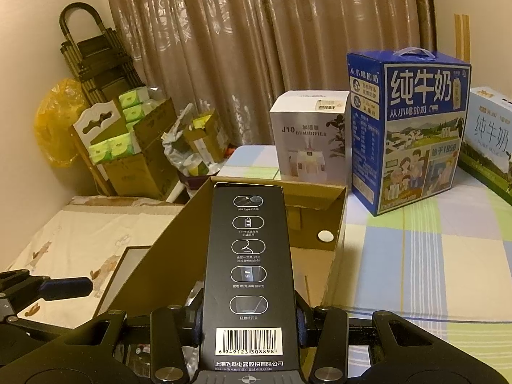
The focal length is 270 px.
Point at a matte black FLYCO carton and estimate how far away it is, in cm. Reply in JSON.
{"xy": [250, 329], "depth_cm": 9.9}
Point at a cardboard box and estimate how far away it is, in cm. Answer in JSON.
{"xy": [409, 102], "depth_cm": 32.0}
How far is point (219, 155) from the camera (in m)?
1.157
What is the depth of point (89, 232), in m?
1.115
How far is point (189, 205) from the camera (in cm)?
38.1
